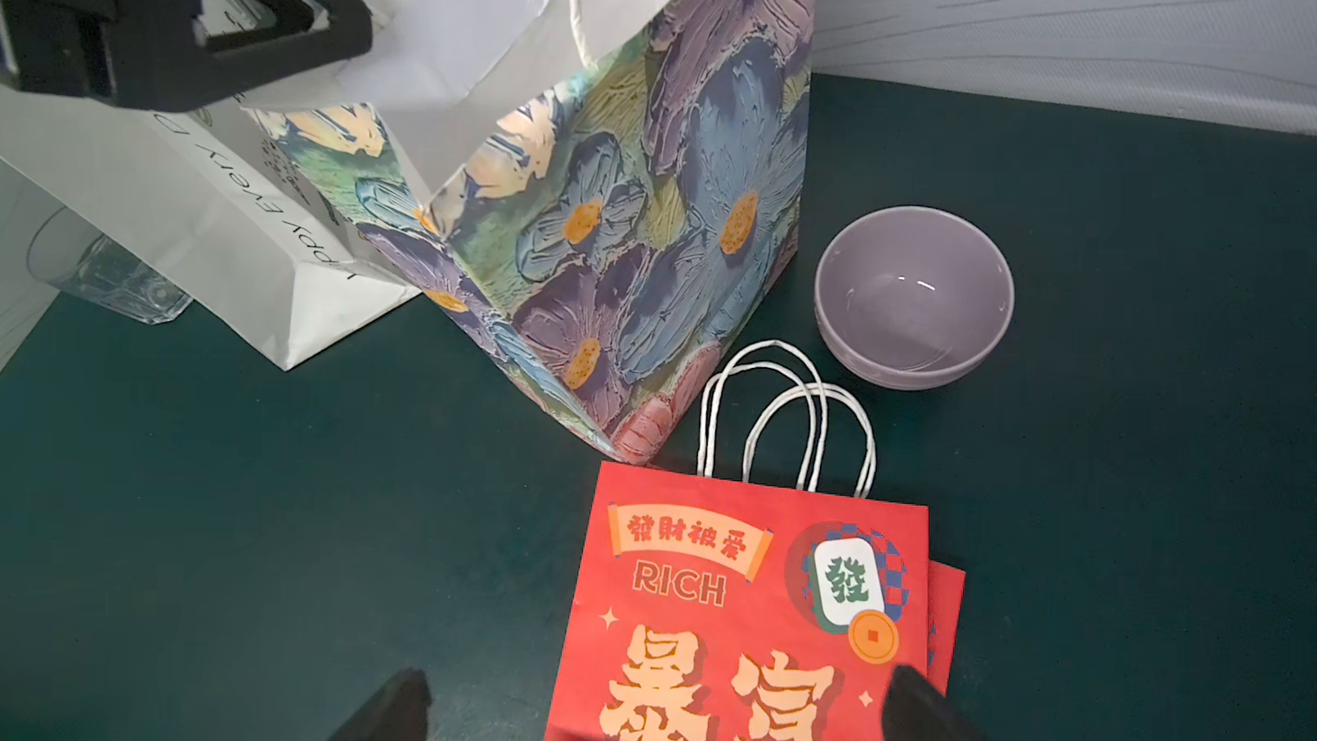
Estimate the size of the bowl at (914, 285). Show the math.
Actual size ≈ 11.9 cm
Edges: (914, 206), (914, 389)
Size in the image = 389 - 206 = 183 px
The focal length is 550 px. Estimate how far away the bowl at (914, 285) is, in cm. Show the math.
Depth = focal length × actual size / size in the image = 550 × 11.9 / 183 = 35.8 cm
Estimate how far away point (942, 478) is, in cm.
36.2
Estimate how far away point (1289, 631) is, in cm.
29.9
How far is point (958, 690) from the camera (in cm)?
31.8
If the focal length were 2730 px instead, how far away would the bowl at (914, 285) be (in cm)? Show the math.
Depth = focal length × actual size / size in the image = 2730 × 11.9 / 183 = 177.5 cm
